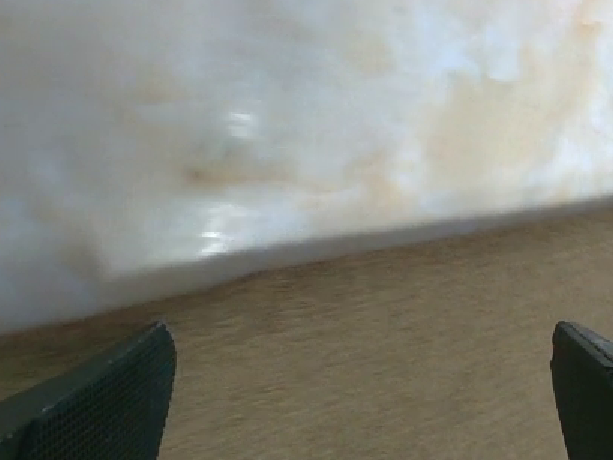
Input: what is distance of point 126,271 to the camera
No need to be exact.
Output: roughly 17 centimetres
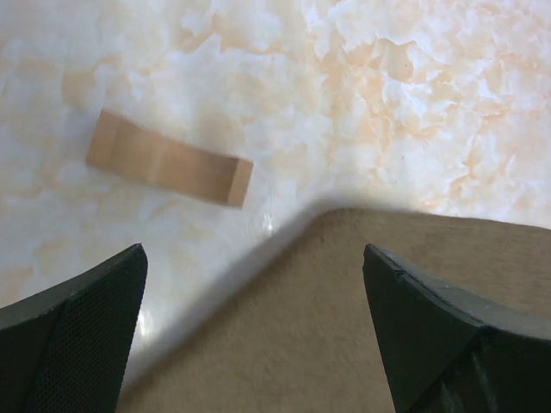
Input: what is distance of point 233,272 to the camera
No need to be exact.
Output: roughly 21 centimetres
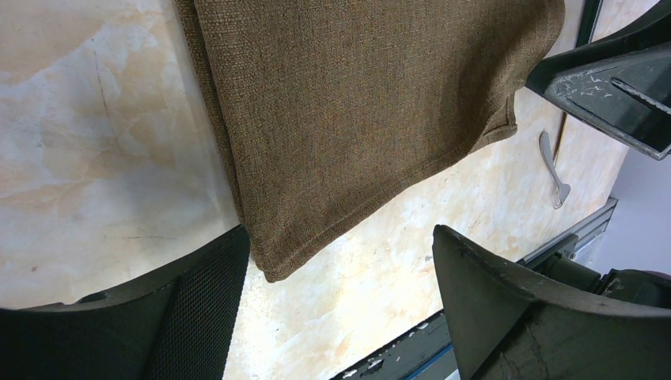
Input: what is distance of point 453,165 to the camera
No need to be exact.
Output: roughly 27 centimetres
